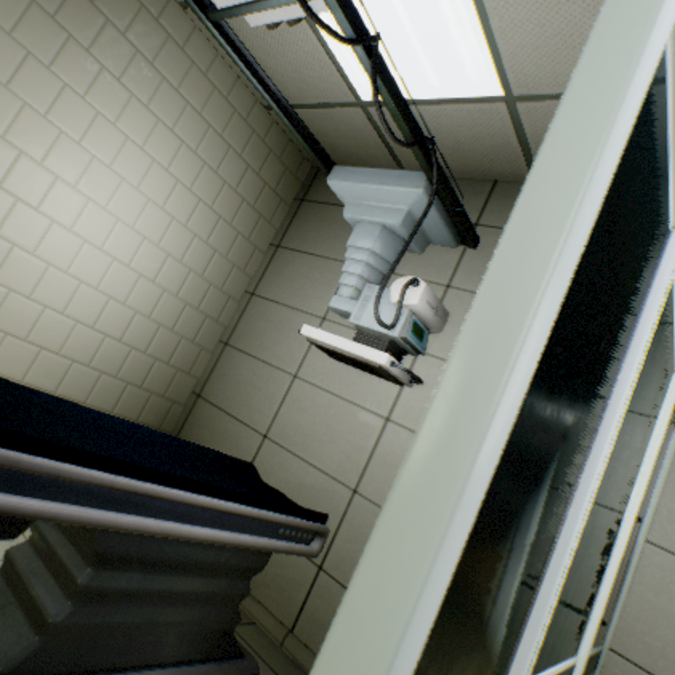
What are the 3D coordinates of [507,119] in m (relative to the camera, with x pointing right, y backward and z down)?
(0.97, -3.04, -1.29)

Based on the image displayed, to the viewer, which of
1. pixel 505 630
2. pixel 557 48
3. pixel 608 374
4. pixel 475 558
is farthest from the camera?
pixel 557 48

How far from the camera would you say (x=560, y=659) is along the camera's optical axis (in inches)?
64.6

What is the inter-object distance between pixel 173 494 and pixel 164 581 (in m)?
0.46

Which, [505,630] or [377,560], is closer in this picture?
[377,560]

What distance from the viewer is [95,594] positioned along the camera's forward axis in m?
1.73

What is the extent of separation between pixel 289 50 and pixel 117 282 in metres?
1.96

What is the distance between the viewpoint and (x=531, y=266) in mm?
593

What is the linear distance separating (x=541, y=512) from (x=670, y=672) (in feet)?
6.75

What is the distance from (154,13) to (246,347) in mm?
2512

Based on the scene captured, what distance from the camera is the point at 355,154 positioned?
4.12 m

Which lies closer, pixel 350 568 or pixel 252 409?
pixel 350 568

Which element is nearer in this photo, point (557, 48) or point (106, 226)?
point (557, 48)

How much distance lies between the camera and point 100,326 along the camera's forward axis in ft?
11.3

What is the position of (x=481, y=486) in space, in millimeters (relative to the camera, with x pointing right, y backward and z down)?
(147, -584, 154)

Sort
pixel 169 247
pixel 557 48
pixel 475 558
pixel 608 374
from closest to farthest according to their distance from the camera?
1. pixel 475 558
2. pixel 608 374
3. pixel 557 48
4. pixel 169 247

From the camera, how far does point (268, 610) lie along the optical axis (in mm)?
3290

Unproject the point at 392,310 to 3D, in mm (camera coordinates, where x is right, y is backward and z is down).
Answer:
(268, -2752, -154)

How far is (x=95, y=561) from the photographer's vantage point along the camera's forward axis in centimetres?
170

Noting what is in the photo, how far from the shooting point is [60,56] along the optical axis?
107 inches

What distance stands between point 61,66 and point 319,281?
2.31 m

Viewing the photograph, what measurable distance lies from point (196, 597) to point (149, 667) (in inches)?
11.1

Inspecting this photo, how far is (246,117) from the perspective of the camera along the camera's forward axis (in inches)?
154
